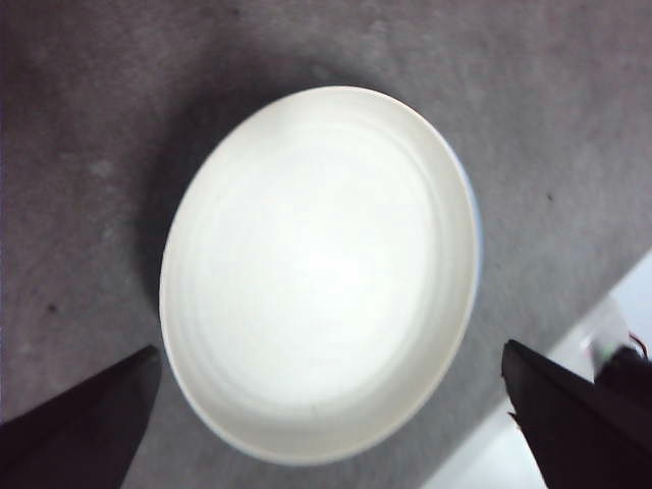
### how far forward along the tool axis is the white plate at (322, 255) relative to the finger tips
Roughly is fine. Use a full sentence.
To be level with the white plate, the gripper must still advance 15 centimeters.

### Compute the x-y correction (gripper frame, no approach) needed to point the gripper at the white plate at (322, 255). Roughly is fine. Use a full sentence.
The alignment correction needed for the white plate at (322, 255) in gripper coordinates is 1 centimeter to the left and 3 centimeters down.

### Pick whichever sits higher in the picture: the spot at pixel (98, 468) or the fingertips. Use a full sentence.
In the picture, the fingertips appear higher than the spot at pixel (98, 468).

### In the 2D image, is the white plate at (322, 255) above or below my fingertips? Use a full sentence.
In the 2D image, the white plate at (322, 255) is above the fingertips.

